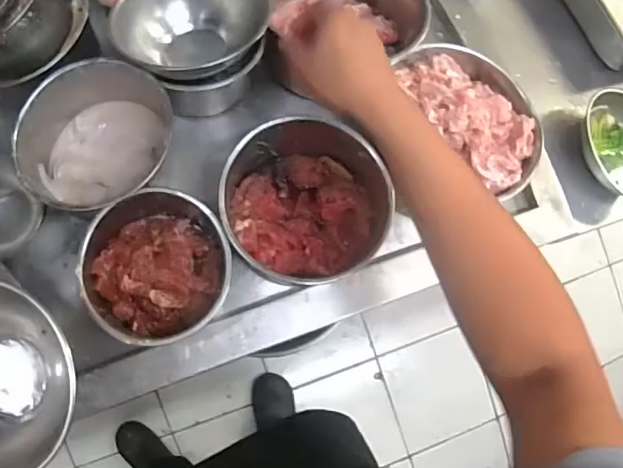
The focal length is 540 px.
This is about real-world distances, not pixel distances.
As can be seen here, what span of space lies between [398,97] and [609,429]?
274 mm

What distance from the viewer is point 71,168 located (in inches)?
23.40

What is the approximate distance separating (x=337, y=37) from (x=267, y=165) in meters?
0.233

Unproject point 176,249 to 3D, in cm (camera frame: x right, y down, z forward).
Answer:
(-14.4, 1.4, 56.8)

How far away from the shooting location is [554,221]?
0.652m

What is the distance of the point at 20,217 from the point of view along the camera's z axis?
587mm

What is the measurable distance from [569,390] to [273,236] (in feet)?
1.224

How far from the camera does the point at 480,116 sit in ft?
1.842

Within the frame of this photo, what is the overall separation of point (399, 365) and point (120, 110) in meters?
1.050

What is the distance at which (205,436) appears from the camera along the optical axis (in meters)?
1.292

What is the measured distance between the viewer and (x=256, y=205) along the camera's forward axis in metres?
0.616

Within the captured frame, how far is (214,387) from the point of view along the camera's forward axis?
132.1 cm

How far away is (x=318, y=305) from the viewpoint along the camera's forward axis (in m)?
0.612

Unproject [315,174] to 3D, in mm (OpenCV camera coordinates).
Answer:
(5, -70, 631)

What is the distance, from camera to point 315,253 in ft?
1.992

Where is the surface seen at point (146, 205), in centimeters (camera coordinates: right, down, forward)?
(-18.5, -3.7, 59.2)
